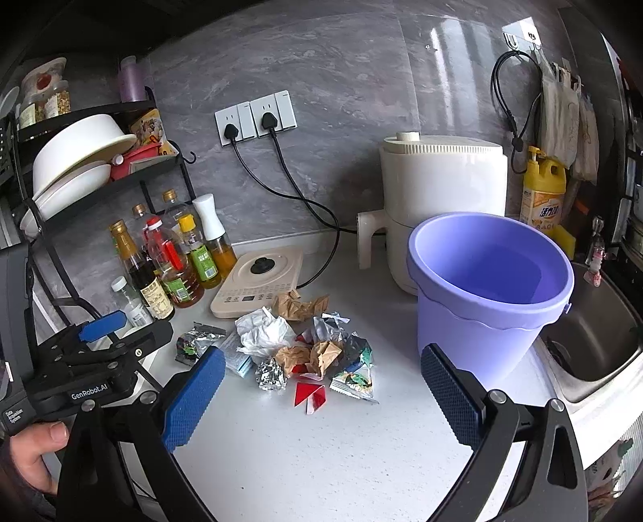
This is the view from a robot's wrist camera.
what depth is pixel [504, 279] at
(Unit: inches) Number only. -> 11.3
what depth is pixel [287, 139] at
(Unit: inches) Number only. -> 18.5
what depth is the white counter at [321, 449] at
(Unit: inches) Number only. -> 9.2
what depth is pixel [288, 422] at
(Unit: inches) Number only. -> 10.7
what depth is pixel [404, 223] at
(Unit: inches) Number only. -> 13.6
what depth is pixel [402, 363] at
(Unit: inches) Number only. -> 12.3
